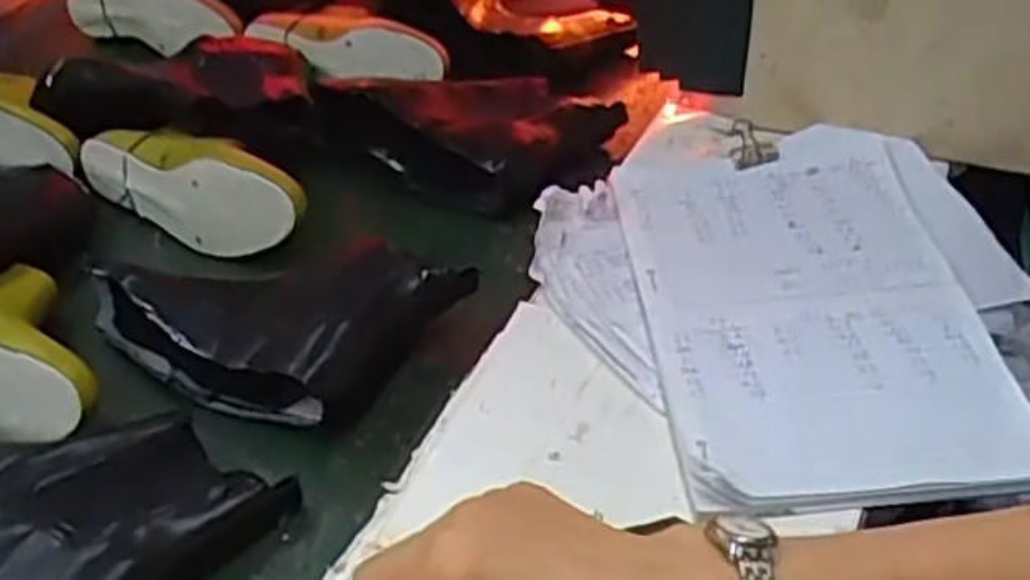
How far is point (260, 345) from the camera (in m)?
0.659
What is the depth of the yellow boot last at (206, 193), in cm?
82.1
